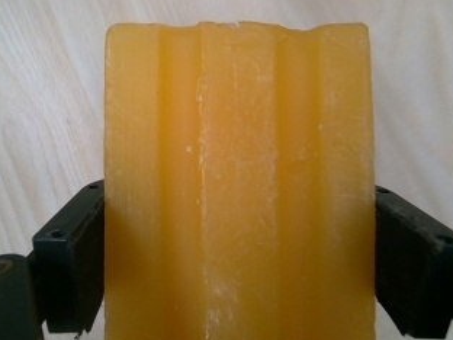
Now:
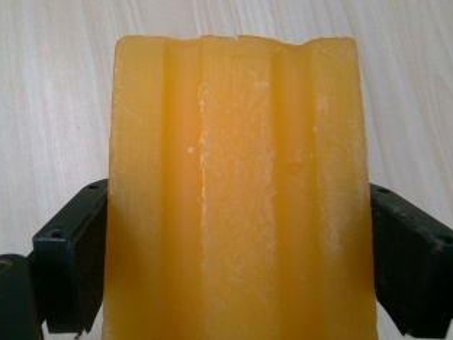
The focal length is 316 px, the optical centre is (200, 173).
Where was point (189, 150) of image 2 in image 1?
moved
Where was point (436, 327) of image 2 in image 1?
on the gripper
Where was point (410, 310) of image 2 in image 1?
on the gripper
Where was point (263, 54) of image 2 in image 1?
moved
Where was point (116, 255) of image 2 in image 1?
moved
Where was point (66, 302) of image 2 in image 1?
on the gripper
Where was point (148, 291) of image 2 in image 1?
moved
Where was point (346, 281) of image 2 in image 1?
moved
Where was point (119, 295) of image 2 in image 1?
moved
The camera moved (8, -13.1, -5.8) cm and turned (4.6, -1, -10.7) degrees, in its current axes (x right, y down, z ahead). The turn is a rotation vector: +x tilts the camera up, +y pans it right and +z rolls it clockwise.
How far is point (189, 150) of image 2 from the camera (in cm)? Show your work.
Same point in image 1: it moved, so can't triangulate
Depth ~ 8.2 cm
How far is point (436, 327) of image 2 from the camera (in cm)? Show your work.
Same point in image 1: it moves with the camera, so can't triangulate
Depth ~ 6.8 cm
